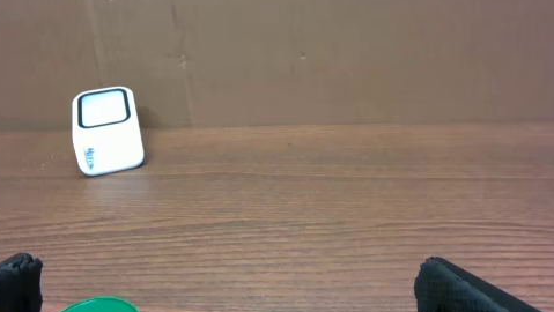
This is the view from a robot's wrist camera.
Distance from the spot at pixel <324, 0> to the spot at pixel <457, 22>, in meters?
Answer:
Roughly 0.19 meters in a straight line.
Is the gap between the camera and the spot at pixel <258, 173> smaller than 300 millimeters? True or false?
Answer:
False.
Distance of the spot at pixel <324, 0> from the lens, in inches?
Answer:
Around 21 inches.
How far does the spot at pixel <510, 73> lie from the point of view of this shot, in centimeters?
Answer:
About 59 centimeters from the camera.
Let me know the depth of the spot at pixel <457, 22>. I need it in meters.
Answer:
Maybe 0.55 meters.
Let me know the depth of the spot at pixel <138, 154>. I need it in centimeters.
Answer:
I'd say 51 centimeters.
